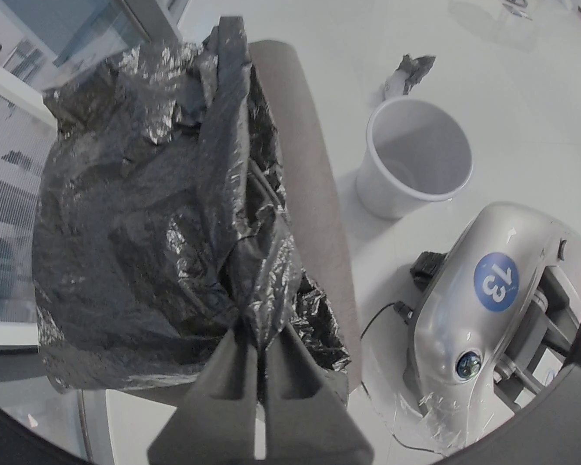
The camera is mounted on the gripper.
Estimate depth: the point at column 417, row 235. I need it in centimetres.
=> 59.0
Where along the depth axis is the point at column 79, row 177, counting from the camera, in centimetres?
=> 16.0
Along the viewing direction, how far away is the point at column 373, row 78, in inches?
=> 27.1
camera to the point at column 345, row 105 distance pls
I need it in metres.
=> 0.676
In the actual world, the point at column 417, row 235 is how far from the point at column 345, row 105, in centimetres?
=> 46.3
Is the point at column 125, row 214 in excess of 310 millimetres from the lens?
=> no
